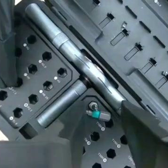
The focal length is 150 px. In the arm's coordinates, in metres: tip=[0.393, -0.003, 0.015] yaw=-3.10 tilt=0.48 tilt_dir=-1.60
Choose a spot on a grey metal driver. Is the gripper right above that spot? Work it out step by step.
Grey metal driver: pixel (63, 42)
Where the gripper would land: (102, 109)
Error right in the image ≈ -0.033 m
Error up in the image ≈ 0.054 m
Image right, in the arm's axes = (cos(yaw), sin(yaw)) = (cos(-3.10), sin(-3.10)) = (-0.999, -0.042)
Image up, in the arm's axes = (-sin(yaw), cos(yaw)) = (0.042, -0.999)
Move = error right × image right + error up × image up = -0.033 × (-0.999, -0.042) + 0.054 × (0.042, -0.999) = (0.035, -0.053) m
Target = tip + move = (0.393, -0.003) + (0.035, -0.053) = (0.428, -0.056) m
Distance to move = √(0.035² + (-0.053)²) = 0.064 m
Lined up (within 0.02 m)? 0.064 ≥ 0.02, so no
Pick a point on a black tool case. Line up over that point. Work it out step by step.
Black tool case: pixel (160, 51)
Where the gripper would land: (102, 109)
Error right in the image ≈ 0.055 m
Error up in the image ≈ 0.053 m
Image right, in the arm's axes = (cos(yaw), sin(yaw)) = (cos(-3.10), sin(-3.10)) = (-0.999, -0.042)
Image up, in the arm's axes = (-sin(yaw), cos(yaw)) = (0.042, -0.999)
Move = error right × image right + error up × image up = 0.055 × (-0.999, -0.042) + 0.053 × (0.042, -0.999) = (-0.053, -0.055) m
Target = tip + move = (0.393, -0.003) + (-0.053, -0.055) = (0.340, -0.058) m
Distance to move = √((-0.053)² + (-0.055)²) = 0.076 m
Lined up already (within 0.02 m)? 0.076 ≥ 0.02, so no
